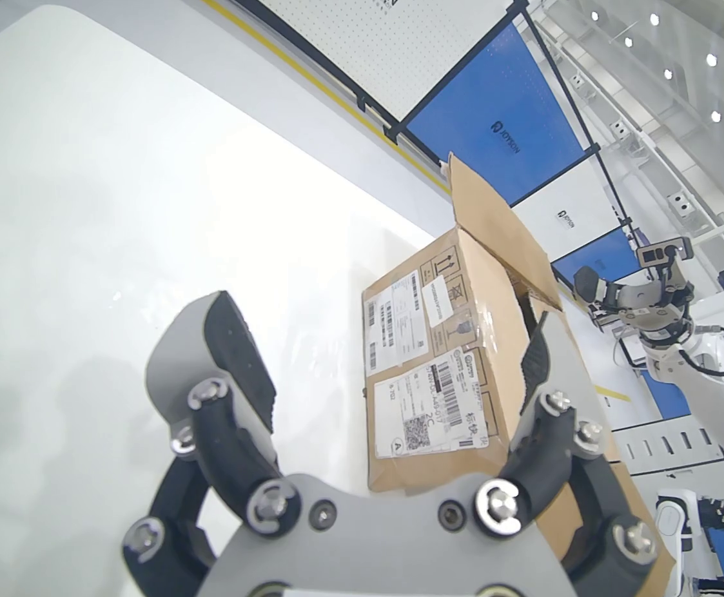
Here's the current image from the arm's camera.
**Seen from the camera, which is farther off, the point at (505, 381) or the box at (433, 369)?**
the box at (433, 369)

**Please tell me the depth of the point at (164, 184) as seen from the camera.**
~30.4 cm

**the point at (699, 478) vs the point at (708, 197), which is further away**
the point at (708, 197)

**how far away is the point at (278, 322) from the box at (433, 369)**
~16.3 cm

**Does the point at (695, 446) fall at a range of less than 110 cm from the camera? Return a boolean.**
false

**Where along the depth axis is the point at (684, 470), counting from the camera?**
~195.9 cm

